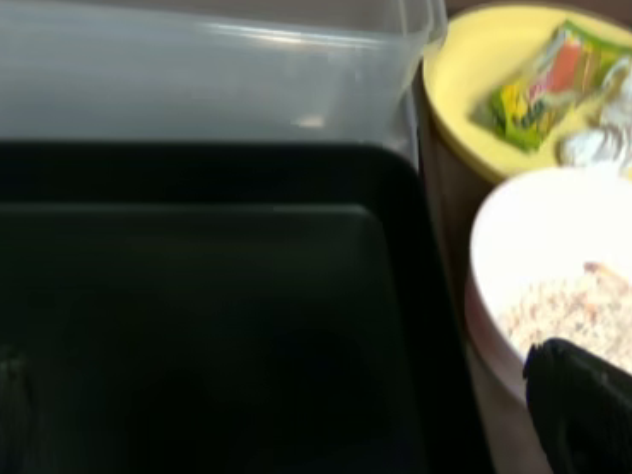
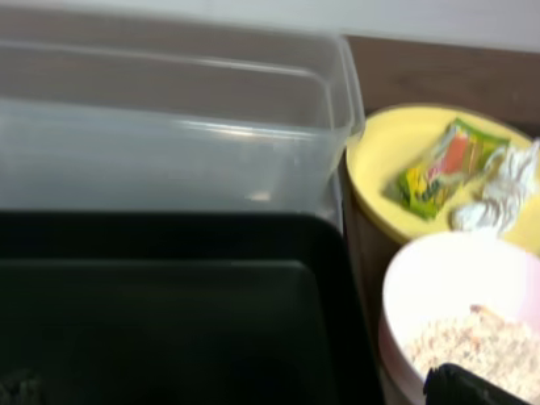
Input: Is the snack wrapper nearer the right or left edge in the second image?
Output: right
